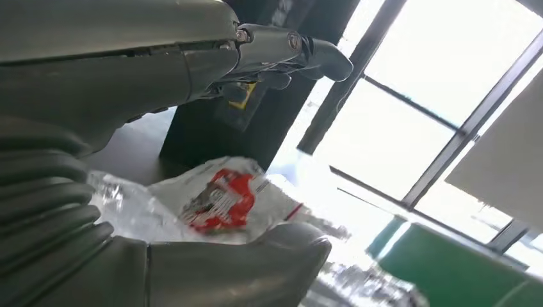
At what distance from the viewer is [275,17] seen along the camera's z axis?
279mm

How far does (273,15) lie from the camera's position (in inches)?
10.94

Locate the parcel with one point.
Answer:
(218, 201)
